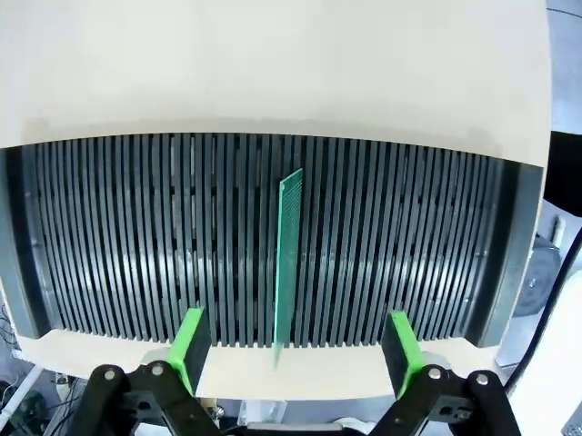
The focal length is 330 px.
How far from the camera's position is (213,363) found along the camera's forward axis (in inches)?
11.78

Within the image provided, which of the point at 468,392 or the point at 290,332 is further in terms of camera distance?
the point at 290,332

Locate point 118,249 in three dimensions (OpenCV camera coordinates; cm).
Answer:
(-14.0, 1.8, 24.0)

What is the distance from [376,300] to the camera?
26.9 cm

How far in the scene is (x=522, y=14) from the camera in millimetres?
219

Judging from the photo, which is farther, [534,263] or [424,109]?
[534,263]

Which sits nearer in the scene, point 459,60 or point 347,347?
point 459,60

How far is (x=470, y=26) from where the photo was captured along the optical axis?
224mm

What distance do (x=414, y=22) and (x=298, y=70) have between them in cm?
11.2

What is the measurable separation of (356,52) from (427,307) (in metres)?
0.228

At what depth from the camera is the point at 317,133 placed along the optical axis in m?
0.246

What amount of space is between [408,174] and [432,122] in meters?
0.059

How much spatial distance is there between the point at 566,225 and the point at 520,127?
166.6 centimetres

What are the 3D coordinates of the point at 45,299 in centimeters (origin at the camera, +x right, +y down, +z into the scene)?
(-23.0, 6.8, 24.0)

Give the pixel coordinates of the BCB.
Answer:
[287,262]

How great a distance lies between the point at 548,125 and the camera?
25.5 cm

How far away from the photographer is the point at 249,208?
0.238 metres

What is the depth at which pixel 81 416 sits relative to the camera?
6.8 cm
